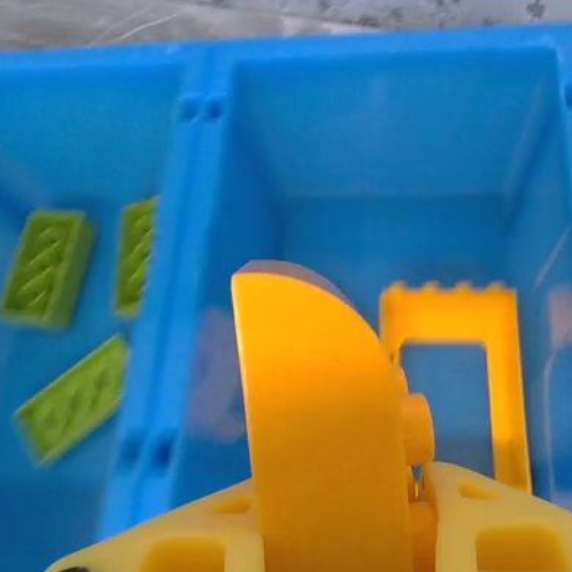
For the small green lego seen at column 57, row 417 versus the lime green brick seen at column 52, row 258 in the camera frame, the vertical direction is down.
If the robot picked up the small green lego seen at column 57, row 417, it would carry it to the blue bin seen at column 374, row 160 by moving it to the right in the frame.
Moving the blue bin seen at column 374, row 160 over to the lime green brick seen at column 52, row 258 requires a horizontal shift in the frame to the left.
